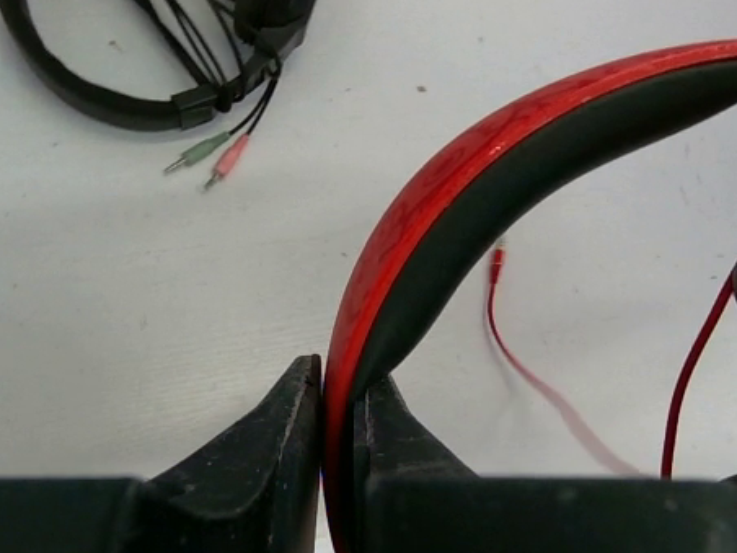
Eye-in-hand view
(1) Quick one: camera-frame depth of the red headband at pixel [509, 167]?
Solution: 11.0 cm
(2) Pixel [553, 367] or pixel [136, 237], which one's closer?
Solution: pixel [136, 237]
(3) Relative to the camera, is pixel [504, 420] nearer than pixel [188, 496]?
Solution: no
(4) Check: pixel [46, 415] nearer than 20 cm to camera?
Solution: no
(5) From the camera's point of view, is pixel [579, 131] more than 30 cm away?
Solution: no
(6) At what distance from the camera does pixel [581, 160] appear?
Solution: 11.3 cm
